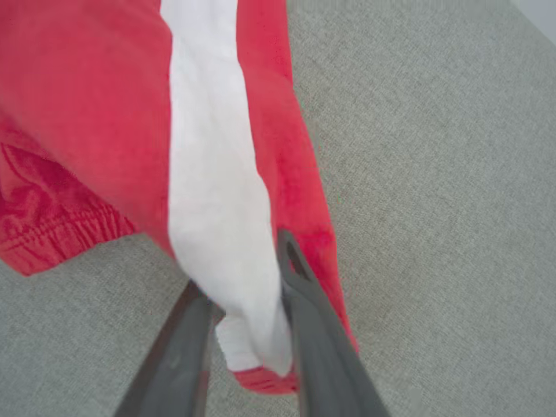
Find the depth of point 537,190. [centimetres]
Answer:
about 18.8 centimetres
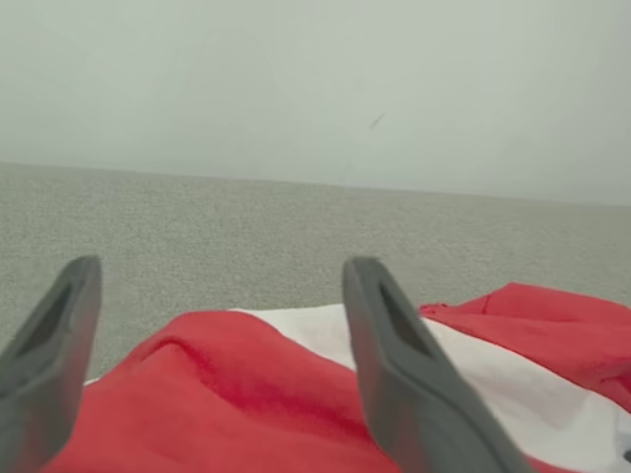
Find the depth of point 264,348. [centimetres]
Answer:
about 21.7 centimetres
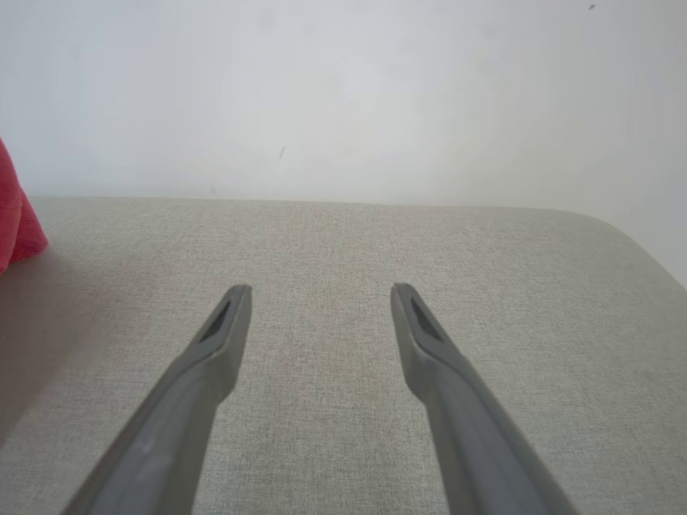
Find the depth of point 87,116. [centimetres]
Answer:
about 47.7 centimetres
